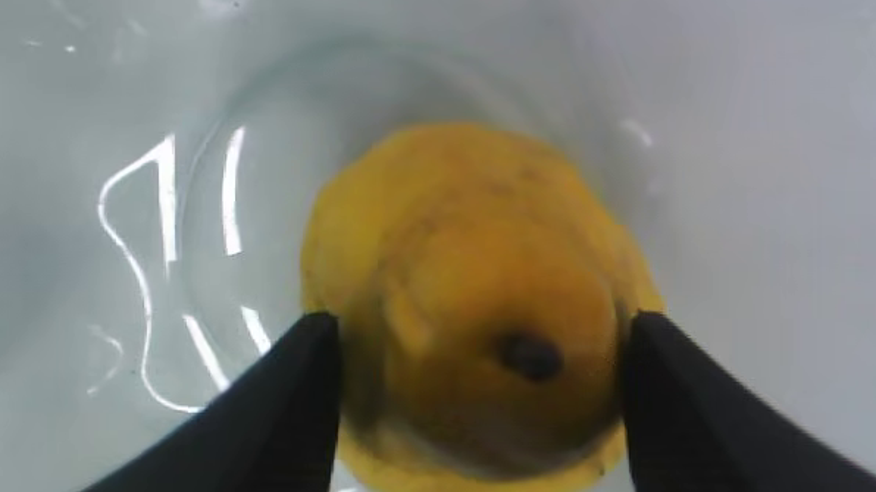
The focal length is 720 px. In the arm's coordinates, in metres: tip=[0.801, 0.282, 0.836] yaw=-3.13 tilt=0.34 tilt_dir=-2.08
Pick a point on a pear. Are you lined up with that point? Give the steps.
Pear: pixel (478, 325)
Spot straight below the gripper: (484, 367)
Error right in the image ≈ -0.004 m
Error up in the image ≈ 0.012 m
Image right, in the arm's axes = (cos(yaw), sin(yaw)) = (cos(-3.13), sin(-3.13)) = (-1.000, -0.012)
Image up, in the arm's axes = (-sin(yaw), cos(yaw)) = (0.012, -1.000)
Move = error right × image right + error up × image up = -0.004 × (-1.000, -0.012) + 0.012 × (0.012, -1.000) = (0.004, -0.012) m
Target = tip + move = (0.801, 0.282) + (0.004, -0.012) = (0.805, 0.270) m
Length of the move = √(0.004² + (-0.012)²) = 0.013 m
Lined up (within 0.02 m)? 0.013 < 0.02, so yes
